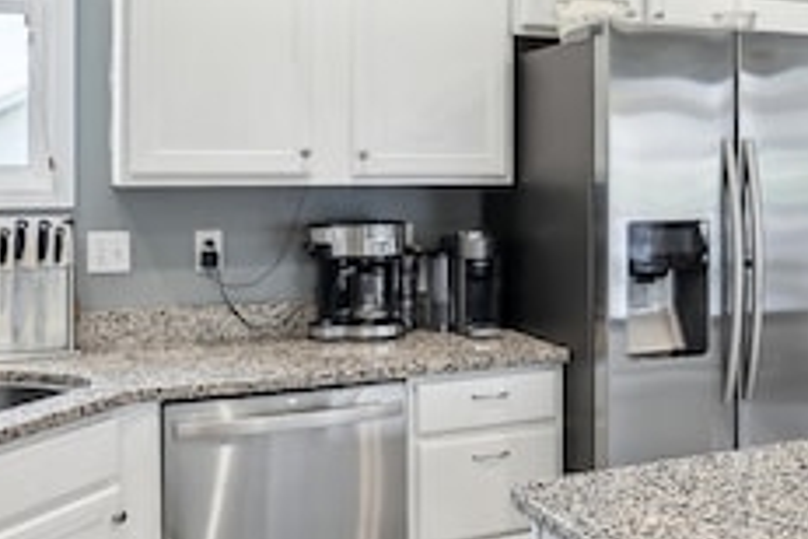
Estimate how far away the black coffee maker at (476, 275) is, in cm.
329.9
